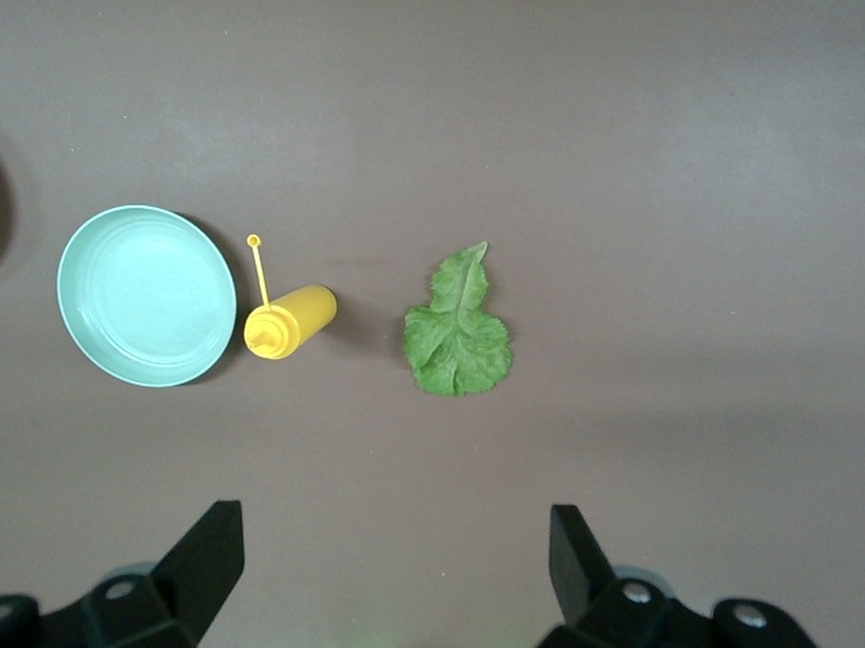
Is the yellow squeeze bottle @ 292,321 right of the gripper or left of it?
left
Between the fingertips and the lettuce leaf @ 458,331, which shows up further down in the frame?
The fingertips
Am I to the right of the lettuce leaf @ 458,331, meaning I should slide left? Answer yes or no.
No
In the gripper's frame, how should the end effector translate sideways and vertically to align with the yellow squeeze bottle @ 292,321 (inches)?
4.2 to the left, 1.2 up
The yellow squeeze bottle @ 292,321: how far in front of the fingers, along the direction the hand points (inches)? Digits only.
11.1
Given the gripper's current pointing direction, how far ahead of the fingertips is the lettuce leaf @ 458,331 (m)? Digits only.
0.403
